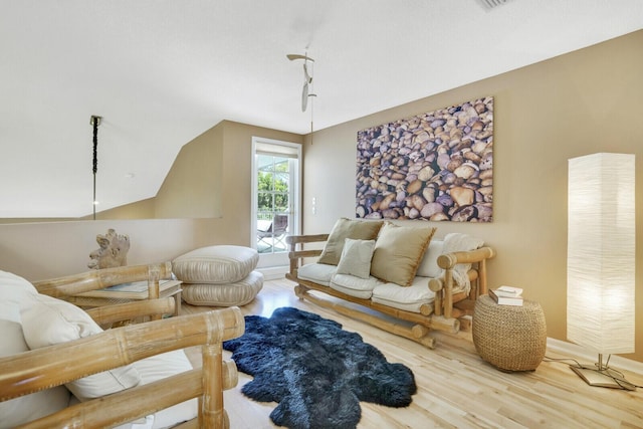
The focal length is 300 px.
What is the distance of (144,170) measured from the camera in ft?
15.5

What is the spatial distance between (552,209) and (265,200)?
3.57m

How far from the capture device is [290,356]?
2227 millimetres

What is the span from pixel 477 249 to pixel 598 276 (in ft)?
2.79

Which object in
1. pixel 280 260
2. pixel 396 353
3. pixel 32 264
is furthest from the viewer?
pixel 280 260

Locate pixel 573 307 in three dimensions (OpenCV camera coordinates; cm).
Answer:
(172, 64, 204)

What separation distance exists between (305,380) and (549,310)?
2043 mm

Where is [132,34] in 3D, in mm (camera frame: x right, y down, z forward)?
(-1338, -1271, 2105)

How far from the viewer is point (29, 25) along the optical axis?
6.61 feet

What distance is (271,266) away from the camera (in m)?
4.73

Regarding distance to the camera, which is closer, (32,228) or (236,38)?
(236,38)

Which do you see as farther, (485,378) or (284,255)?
(284,255)

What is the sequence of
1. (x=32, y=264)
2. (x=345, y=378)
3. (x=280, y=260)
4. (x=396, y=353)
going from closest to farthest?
(x=345, y=378)
(x=396, y=353)
(x=32, y=264)
(x=280, y=260)

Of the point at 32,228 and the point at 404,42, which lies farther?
the point at 32,228

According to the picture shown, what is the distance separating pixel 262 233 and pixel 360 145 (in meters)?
2.01

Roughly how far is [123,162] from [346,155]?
324cm

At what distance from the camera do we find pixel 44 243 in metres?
2.81

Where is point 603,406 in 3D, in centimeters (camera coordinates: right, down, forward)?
(161, 110, 170)

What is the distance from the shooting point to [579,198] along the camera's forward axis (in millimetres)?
2018

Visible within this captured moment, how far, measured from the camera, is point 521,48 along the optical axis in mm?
2275

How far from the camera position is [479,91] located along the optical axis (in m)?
2.86

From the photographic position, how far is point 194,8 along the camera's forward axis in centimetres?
184

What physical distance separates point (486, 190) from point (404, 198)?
2.97 ft
